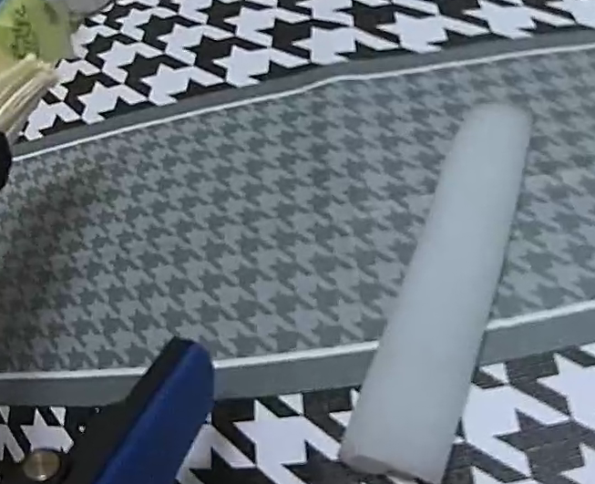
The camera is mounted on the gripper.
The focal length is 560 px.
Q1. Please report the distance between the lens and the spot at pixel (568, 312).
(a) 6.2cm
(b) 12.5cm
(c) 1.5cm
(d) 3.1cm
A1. b

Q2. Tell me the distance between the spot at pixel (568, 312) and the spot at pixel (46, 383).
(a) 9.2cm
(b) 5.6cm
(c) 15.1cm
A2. c

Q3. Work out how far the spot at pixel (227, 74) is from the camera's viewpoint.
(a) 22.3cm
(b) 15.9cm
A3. a

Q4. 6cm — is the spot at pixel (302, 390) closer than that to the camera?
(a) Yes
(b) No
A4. b

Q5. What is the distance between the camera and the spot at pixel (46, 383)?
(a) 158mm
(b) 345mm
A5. a

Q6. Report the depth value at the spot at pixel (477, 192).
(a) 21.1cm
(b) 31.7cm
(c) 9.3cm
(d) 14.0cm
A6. d

